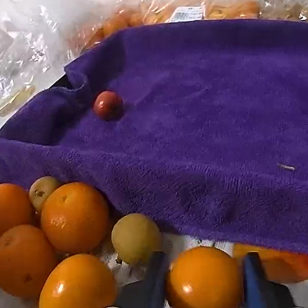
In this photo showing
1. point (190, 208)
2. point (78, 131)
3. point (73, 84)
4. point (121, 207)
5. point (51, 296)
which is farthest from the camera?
point (73, 84)

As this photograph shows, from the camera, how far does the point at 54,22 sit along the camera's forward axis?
1.208 feet

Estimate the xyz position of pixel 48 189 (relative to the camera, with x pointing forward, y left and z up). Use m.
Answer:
(0.167, 0.066, -0.020)

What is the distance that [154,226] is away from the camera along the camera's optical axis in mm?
135

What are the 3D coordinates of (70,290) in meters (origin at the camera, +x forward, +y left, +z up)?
(0.107, 0.037, -0.056)

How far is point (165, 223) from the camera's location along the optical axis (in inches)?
5.62

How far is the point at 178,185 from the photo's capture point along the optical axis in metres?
0.125

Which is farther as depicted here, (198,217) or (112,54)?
(112,54)

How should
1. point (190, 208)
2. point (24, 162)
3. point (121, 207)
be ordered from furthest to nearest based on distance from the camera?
point (24, 162) > point (121, 207) > point (190, 208)

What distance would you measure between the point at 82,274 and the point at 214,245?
0.065 m

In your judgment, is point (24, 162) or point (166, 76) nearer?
point (24, 162)

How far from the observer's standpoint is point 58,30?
37.1cm

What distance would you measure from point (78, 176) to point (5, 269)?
6.7 cm

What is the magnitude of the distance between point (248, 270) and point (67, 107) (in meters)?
0.209

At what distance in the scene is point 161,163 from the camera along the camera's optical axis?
128 millimetres

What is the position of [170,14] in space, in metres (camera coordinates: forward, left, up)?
(0.364, -0.015, 0.196)

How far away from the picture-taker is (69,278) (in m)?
0.110

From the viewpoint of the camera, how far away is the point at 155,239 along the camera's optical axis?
0.131 m

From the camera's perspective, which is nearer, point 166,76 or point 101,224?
point 101,224

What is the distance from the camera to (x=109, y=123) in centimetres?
22.9

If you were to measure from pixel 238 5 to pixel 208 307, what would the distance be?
338 millimetres

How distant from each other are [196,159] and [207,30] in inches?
6.69

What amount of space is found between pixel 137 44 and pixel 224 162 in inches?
8.21
